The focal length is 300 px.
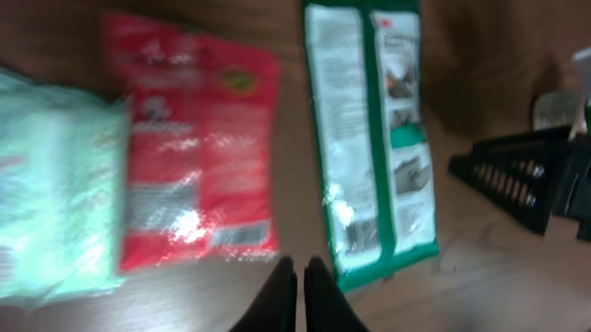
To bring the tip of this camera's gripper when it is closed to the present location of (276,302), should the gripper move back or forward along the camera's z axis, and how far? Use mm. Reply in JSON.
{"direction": "back", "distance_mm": 29}

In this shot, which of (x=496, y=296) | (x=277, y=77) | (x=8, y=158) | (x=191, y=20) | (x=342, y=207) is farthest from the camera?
(x=496, y=296)

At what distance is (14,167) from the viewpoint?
0.512 feet

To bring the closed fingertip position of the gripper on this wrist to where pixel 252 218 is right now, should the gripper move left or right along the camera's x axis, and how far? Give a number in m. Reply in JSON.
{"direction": "left", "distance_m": 0.032}

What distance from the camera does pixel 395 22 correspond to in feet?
0.95

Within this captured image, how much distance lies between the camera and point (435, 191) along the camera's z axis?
344 mm

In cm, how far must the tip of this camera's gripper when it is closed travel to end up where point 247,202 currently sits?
12.5

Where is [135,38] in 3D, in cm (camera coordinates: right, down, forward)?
(-10.5, -8.3, 19.1)

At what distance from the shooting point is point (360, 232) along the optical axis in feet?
0.93

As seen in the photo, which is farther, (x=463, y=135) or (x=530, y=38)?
(x=530, y=38)

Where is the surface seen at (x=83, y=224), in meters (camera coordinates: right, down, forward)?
(-0.128, 0.034, 0.177)

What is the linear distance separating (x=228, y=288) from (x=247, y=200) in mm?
80

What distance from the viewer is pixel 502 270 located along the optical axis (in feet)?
1.35

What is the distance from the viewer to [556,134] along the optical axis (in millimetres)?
252

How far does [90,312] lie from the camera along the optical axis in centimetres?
19.8

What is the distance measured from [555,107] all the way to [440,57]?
0.21 metres

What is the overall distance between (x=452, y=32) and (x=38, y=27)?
38.1 cm

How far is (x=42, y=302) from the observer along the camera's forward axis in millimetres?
184

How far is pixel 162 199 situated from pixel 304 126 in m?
0.13

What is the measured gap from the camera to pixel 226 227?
0.21 meters

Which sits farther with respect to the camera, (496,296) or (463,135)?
(496,296)

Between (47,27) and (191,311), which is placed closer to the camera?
(47,27)

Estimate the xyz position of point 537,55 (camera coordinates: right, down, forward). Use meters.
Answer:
(0.347, -0.161, 0.428)

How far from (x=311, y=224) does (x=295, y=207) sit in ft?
0.08

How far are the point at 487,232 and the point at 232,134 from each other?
14.39 inches

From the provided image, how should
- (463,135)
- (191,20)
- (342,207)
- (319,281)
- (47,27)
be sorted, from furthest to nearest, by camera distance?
(463,135), (342,207), (191,20), (47,27), (319,281)

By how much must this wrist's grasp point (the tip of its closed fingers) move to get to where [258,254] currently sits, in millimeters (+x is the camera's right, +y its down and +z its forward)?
(-32, 38, 152)
